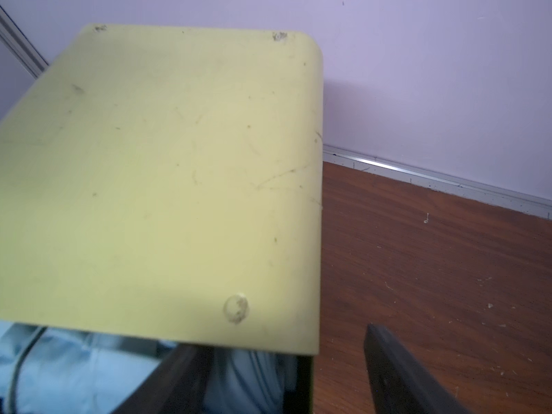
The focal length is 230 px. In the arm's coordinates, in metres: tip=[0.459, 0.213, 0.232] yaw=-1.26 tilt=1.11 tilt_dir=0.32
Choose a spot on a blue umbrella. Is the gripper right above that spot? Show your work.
Blue umbrella: at (55, 361)
Where the gripper would land: (276, 339)
Error right in the picture ≈ -0.082 m
Error up in the picture ≈ -0.008 m
Picture right, in the arm's axes = (cos(yaw), sin(yaw)) = (cos(-1.26), sin(-1.26)) = (0.306, -0.952)
Picture up, in the arm's axes = (-sin(yaw), cos(yaw)) = (0.952, 0.306)
Move = error right × picture right + error up × picture up = -0.082 × (0.306, -0.952) + (-0.008) × (0.952, 0.306) = (-0.033, 0.076) m
New position = tip + move = (0.459, 0.213) + (-0.033, 0.076) = (0.426, 0.289) m
Distance to move = √((-0.033)² + 0.076²) = 0.083 m
Lined up (within 0.02 m)? 0.083 ≥ 0.02, so no
